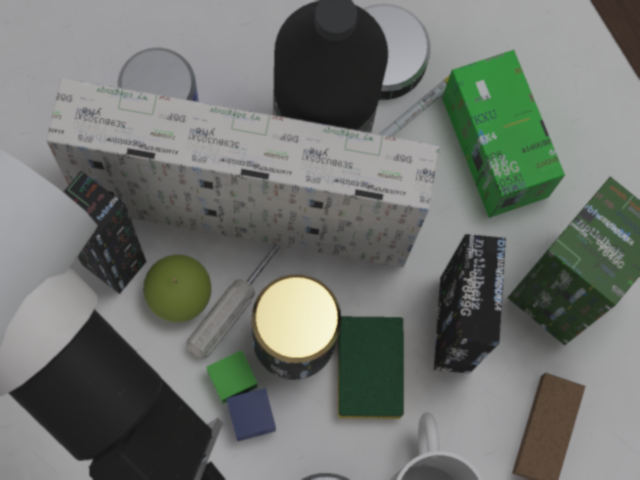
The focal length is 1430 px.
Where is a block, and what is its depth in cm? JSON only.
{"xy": [232, 376], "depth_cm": 124.0}
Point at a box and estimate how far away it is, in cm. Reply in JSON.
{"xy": [246, 171], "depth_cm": 109.7}
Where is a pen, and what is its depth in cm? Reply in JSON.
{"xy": [415, 109], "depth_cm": 132.3}
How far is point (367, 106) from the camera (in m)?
1.120
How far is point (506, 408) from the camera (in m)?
1.272
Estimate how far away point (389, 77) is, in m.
1.303
